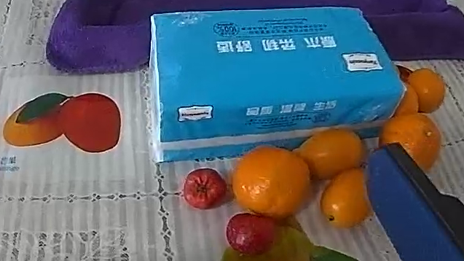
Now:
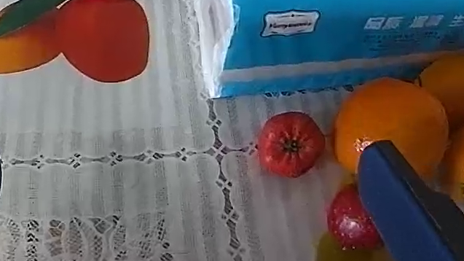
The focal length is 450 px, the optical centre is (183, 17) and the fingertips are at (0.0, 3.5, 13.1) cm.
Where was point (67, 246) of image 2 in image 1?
[63, 248]
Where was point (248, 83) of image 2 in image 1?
[178, 151]
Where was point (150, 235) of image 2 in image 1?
[115, 243]
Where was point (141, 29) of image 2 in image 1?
[115, 118]
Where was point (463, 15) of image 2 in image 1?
[323, 102]
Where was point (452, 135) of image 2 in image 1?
[321, 183]
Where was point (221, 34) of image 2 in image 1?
[157, 121]
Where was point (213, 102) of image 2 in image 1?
[159, 164]
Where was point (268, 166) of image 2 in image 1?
[189, 201]
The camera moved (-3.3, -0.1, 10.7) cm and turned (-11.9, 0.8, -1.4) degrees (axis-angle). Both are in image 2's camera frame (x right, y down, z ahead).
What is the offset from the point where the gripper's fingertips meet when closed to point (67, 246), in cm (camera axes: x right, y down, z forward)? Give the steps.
Same point in image 1: (63, 248)
Lens distortion: too large to triangulate
Estimated depth ≈ 14.0 cm
Right of the camera ≈ -4.1 cm
Down from the camera ≈ 8.1 cm
From the fingertips = (right, down, depth) - fingertips = (-4.1, 8.1, 14.0) - (0.0, 3.5, 13.1) = (-4.1, 4.6, 0.9) cm
Between the fingers? no
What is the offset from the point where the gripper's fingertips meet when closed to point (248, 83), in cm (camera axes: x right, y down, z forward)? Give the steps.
Same point in image 1: (178, 151)
Lens distortion: small
Corrected for the turn = (178, 151) rotated by (11.9, -0.8, 1.4) degrees = (170, 54)
Parallax in x = 170 - 248 = -78 px
Pixels from centre = 170 - 183 = -13 px
Depth = (focal length × move right - pixels from centre × move ahead) / parallax = (450 × (-3.3) - (-13) × 10.7) / (-78) = (-1485 - (-139.1)) / (-78) = -1345.9 / (-78) = 17.3 cm
Right of the camera = (x - centre x) × depth / focal length = (248 - 183) × 17.3 / 450 = 2.5 cm
Down from the camera = (y - centre y) × depth / focal length = (83 - 17) × 17.3 / 450 = 2.5 cm
From the fingertips = (right, down, depth) - fingertips = (2.5, 2.5, 17.3) - (0.0, 3.5, 13.1) = (2.5, -1.0, 4.2) cm
Between the fingers? no
